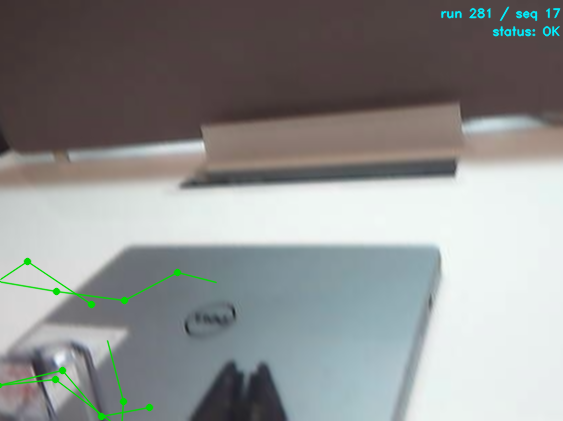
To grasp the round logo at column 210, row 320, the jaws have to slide left.
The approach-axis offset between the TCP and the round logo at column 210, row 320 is 27.6 centimetres.
